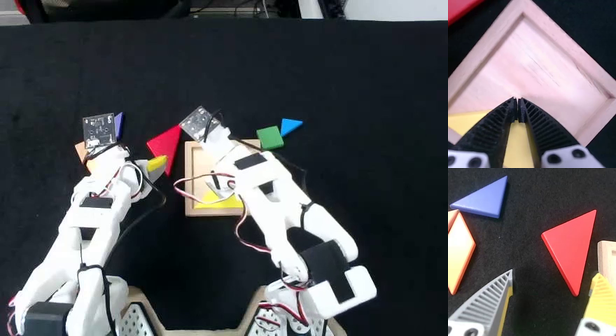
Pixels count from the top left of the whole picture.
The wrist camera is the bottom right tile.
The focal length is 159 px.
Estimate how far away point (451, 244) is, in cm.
14.5
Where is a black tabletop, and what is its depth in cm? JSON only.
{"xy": [530, 209], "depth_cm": 17.4}
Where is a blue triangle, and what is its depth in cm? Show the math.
Position in the image: (483, 199)
Opposite edges: (477, 190), (491, 217)
Size in the image = √((491 − 477)² + (217 − 190)²) = 30 px
True size ≈ 3.3 cm
Distance = focal length × true size / size in the image = 159 × 3.3 / 30 = 17.5 cm
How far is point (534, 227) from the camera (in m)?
0.168
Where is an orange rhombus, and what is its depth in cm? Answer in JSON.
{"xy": [455, 252], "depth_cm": 14.4}
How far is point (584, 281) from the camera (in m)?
0.158
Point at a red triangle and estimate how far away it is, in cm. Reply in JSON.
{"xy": [572, 244], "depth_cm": 15.5}
